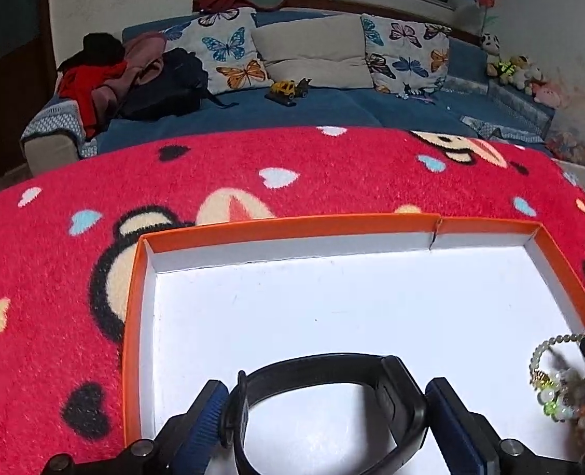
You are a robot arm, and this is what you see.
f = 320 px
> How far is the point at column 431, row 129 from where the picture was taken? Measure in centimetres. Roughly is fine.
I'd say 121cm.
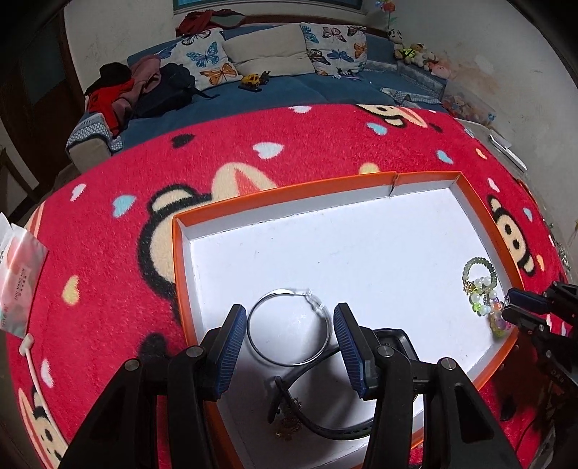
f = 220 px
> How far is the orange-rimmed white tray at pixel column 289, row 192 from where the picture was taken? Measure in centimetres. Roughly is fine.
I'd say 15cm.
